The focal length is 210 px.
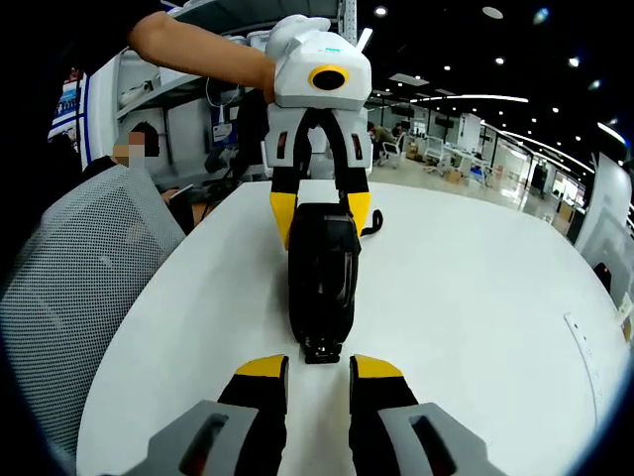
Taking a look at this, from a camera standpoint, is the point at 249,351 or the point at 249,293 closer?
the point at 249,351

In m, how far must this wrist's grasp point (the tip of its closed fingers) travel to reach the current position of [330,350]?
0.011

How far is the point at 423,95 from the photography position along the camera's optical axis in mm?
3700

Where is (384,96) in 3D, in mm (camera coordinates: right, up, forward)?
(1679, 4025, 4114)

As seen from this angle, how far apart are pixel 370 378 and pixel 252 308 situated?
13.0cm

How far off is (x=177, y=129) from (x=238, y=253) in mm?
2091

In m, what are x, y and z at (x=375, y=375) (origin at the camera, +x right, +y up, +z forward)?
(0.025, -0.054, 0.080)

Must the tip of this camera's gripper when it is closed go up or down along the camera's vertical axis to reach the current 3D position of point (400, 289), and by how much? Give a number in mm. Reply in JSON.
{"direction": "up", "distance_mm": 25}

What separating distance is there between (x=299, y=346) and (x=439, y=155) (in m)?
4.947

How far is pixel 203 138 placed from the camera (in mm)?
1846

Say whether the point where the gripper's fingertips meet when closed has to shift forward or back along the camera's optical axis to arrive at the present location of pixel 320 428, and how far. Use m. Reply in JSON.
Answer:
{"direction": "back", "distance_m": 0.029}

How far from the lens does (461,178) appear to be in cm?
343.7

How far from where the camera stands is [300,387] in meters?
0.122

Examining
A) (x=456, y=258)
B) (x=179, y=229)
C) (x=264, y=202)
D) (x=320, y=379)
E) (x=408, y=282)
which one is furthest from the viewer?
(x=264, y=202)

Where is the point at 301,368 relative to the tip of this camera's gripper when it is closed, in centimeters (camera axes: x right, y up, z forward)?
(-1.7, -2.1, 0.9)

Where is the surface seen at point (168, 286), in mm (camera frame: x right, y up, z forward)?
(-173, -38, 193)

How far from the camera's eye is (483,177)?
131.88 inches

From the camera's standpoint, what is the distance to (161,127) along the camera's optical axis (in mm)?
1170

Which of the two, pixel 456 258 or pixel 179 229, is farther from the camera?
pixel 179 229

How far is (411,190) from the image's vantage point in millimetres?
479

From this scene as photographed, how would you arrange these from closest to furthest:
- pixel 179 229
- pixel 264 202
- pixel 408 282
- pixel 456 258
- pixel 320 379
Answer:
pixel 320 379 → pixel 408 282 → pixel 456 258 → pixel 179 229 → pixel 264 202

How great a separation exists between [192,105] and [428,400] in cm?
255.9

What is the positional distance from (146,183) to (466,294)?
1.468ft

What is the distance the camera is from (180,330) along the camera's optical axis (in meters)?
0.149

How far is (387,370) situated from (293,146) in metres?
0.173

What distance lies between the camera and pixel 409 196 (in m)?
0.433

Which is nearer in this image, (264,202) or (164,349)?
(164,349)
